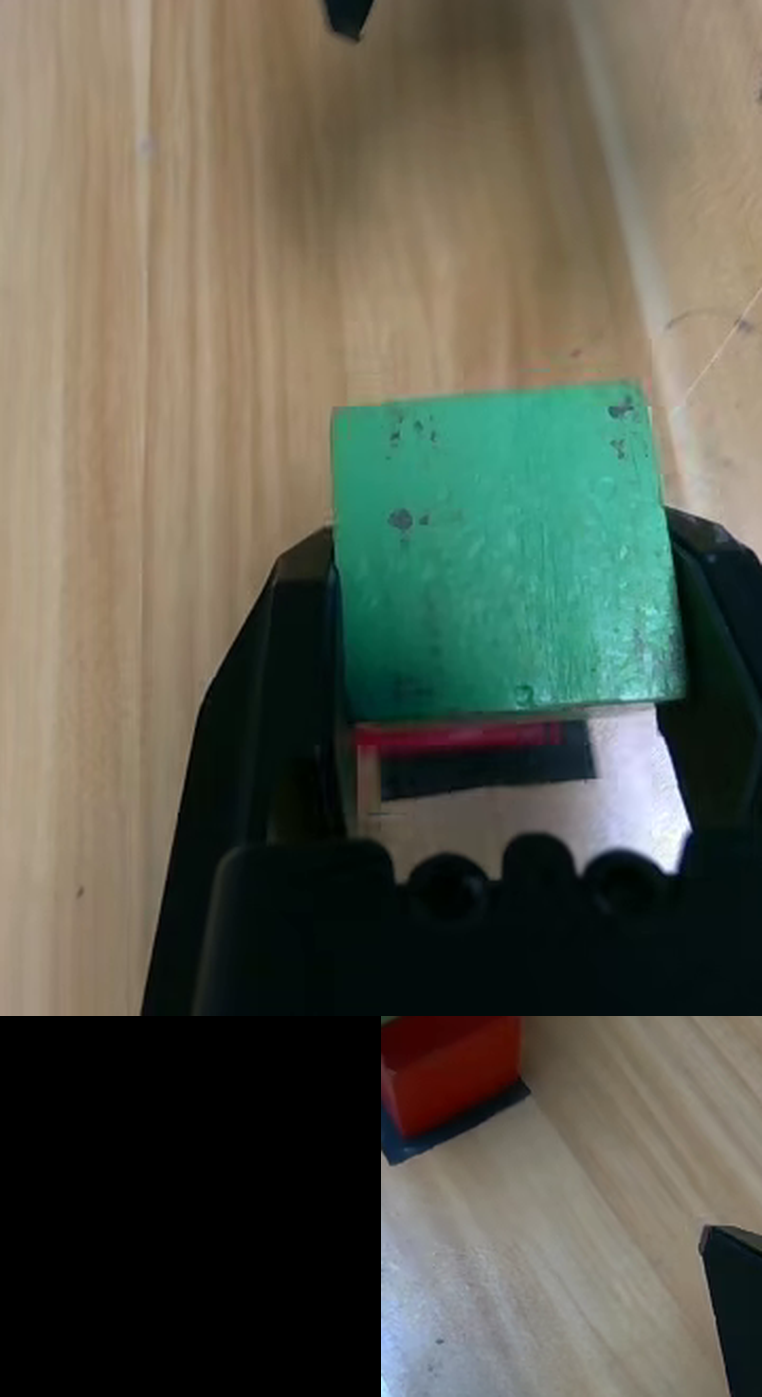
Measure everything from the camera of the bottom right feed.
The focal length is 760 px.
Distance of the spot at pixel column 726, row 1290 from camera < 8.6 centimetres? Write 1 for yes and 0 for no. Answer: 0
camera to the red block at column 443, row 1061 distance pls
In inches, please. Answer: 8 inches
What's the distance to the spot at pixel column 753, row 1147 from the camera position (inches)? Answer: 9 inches
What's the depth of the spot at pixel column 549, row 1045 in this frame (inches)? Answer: 10 inches
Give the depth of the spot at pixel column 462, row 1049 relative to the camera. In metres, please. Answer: 0.20 metres
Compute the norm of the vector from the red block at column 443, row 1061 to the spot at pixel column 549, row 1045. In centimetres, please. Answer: 5 centimetres
